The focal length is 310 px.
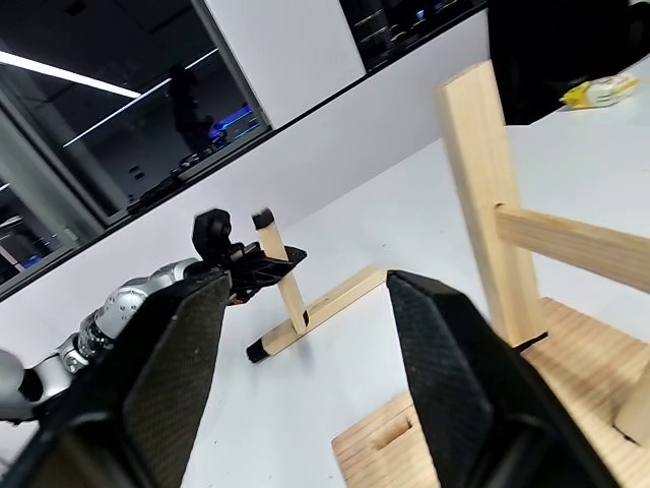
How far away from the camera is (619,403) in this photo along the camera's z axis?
19.0 cm

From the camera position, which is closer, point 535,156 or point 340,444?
point 340,444

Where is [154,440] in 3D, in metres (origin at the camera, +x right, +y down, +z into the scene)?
(-0.032, 0.035, 0.061)

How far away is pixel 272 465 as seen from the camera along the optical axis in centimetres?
30.2

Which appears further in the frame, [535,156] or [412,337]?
[535,156]

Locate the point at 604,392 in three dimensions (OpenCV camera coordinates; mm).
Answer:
(188, 85, 199)

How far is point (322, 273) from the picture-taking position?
0.568m

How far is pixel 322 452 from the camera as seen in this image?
0.943ft

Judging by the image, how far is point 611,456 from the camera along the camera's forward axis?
0.566ft

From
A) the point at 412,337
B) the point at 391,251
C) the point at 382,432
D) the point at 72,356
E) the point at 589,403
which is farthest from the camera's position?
the point at 391,251

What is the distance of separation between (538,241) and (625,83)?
0.602 metres

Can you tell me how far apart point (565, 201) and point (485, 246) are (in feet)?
0.868

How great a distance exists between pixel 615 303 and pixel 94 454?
0.363 m

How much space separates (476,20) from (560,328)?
1.616 m

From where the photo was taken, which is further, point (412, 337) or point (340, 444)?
point (340, 444)

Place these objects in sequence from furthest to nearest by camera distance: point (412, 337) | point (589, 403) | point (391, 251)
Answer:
point (391, 251) > point (589, 403) > point (412, 337)

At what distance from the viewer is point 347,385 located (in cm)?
33.5

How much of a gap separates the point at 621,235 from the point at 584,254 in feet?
0.067

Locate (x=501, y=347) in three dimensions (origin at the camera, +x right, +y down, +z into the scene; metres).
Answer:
(0.037, 0.017, 0.062)

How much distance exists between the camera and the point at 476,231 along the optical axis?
0.756ft

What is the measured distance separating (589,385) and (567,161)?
15.97 inches

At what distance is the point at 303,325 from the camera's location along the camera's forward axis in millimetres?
423

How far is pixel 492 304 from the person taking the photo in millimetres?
252
